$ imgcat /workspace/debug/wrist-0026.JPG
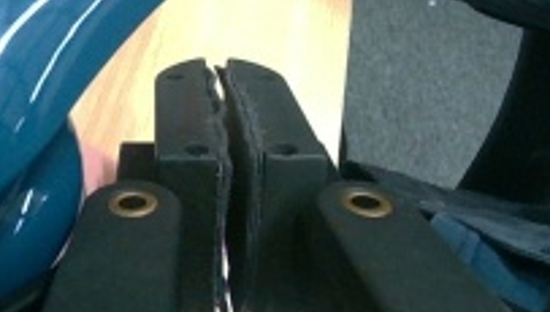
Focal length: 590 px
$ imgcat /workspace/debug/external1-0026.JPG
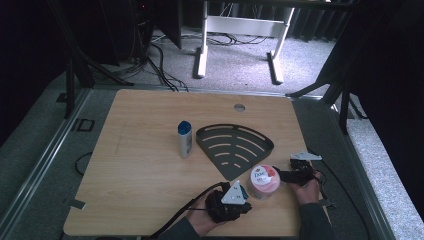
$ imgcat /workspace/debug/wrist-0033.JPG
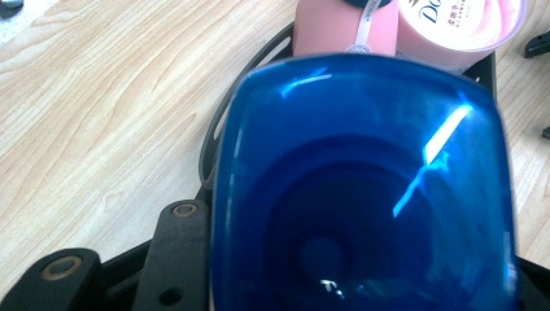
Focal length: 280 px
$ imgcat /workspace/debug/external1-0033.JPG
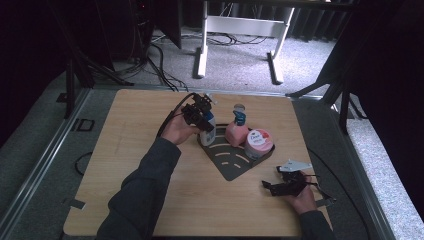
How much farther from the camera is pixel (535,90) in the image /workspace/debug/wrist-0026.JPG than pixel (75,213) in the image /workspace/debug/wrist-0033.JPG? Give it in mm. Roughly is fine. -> 127
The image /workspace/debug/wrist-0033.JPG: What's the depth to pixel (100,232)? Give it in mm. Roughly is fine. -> 233
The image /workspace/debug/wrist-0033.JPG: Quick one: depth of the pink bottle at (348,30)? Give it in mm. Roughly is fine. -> 163
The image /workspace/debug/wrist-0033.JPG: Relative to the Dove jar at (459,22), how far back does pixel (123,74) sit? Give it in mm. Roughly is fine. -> 67
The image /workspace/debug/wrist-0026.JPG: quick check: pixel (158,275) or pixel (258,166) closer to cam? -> pixel (158,275)
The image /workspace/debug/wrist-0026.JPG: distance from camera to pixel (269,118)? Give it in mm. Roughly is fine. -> 94
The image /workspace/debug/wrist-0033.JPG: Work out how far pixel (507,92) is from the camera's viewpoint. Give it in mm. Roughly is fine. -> 265
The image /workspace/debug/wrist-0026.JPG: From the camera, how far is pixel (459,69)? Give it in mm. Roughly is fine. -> 1050
